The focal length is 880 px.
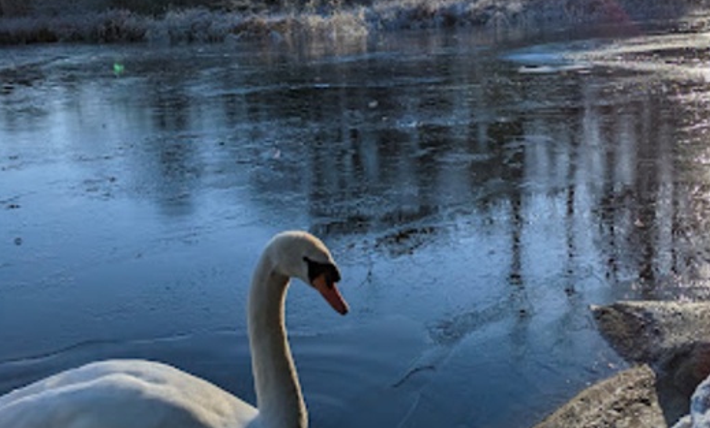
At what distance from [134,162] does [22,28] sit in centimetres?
3049

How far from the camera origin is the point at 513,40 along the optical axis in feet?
69.8

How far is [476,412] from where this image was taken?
3.73m

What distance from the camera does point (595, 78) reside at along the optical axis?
12871 mm

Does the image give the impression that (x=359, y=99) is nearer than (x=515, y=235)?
No

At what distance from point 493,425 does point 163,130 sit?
8.55 m

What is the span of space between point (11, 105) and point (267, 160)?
770cm

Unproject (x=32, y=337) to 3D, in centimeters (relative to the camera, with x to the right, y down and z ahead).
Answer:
(-173, 66, 491)

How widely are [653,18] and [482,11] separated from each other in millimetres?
5774

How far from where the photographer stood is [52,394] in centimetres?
354

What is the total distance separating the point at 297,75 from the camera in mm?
16808

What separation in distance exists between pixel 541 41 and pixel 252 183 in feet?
45.4

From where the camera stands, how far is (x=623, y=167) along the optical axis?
24.3 feet

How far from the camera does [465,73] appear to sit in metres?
15.0

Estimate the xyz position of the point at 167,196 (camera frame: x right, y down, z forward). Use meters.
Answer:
(-1.61, -0.16, 7.80)

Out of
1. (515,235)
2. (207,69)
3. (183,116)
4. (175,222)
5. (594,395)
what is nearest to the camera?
(594,395)

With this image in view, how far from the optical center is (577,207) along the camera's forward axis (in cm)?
640

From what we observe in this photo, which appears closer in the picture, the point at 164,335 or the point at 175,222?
the point at 164,335

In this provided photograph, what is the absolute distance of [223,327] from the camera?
493 cm

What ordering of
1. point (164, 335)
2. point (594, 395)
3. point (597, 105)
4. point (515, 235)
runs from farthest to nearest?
1. point (597, 105)
2. point (515, 235)
3. point (164, 335)
4. point (594, 395)

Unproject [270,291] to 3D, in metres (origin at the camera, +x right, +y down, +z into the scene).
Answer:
(-0.36, 0.33, 3.80)

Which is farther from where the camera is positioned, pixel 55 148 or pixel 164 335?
pixel 55 148

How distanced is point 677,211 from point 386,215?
7.01 ft
